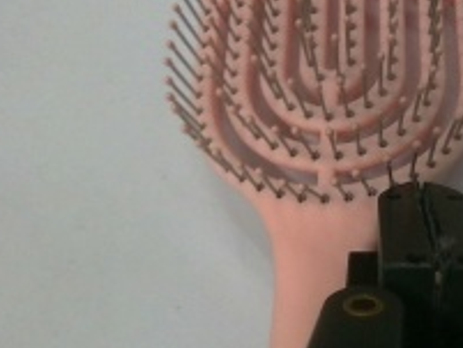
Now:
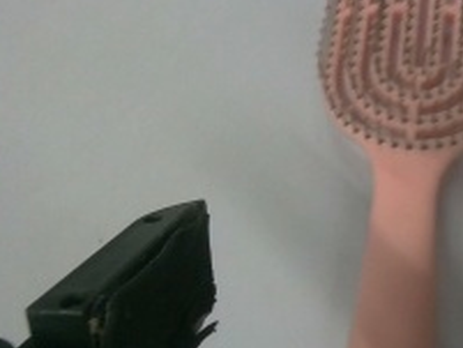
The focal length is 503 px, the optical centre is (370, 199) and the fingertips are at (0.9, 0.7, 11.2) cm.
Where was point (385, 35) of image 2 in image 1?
[279, 25]
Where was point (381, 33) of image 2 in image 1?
[273, 22]
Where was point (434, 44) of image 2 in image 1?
[351, 32]
